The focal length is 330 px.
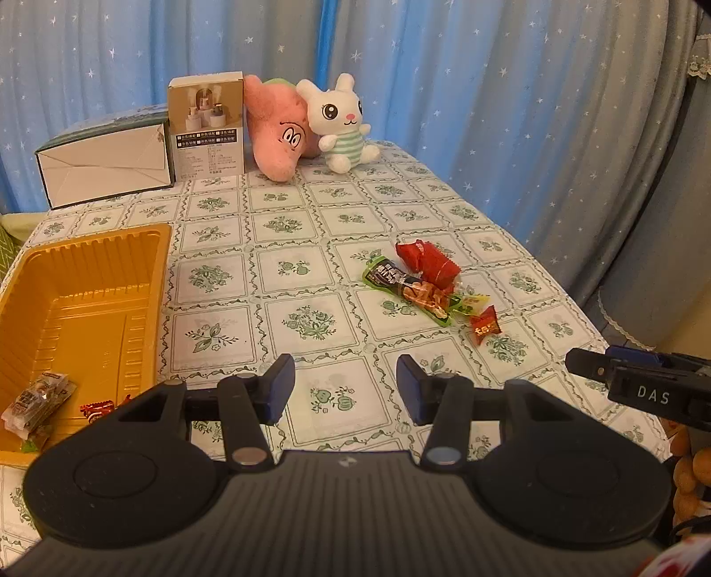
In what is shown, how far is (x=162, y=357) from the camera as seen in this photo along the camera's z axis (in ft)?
0.913

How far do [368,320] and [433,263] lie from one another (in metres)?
0.093

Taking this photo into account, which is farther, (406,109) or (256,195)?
(406,109)

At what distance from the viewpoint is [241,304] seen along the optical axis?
34.3 cm

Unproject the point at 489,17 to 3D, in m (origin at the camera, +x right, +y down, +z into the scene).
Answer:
(0.371, -0.685, 0.599)

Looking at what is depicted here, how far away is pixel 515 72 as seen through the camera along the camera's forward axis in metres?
0.672

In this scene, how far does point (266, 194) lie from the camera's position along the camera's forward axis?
0.517m

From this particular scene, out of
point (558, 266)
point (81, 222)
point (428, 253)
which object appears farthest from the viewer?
point (558, 266)

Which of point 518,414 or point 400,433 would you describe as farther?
point 400,433

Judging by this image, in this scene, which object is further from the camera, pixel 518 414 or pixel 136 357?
pixel 136 357

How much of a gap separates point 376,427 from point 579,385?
0.243 m

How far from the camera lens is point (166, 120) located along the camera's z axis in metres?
0.452

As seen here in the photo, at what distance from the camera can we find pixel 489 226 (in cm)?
52.3

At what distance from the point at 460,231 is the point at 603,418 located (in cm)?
34.8

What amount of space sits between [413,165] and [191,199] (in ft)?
1.502

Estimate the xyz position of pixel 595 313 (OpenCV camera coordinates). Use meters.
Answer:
(1.006, 0.133, 1.060)

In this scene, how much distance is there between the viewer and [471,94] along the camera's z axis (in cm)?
76.3

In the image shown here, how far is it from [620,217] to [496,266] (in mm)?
966

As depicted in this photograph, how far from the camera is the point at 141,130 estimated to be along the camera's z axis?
433mm

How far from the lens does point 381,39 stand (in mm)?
615

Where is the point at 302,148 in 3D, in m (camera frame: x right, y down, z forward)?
(-0.083, -0.249, 0.585)

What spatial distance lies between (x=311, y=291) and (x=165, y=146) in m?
0.372

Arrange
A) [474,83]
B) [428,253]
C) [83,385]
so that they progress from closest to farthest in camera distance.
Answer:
[83,385] < [428,253] < [474,83]
